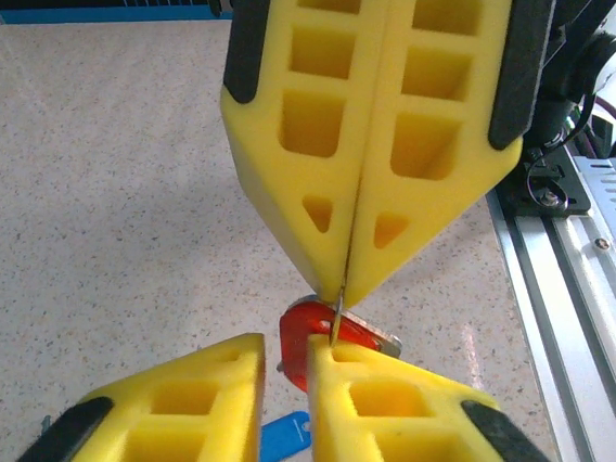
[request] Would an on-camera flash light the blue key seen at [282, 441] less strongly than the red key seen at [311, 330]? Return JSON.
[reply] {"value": "yes"}
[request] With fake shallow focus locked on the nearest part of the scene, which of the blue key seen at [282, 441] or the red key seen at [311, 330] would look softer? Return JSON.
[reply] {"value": "the blue key"}
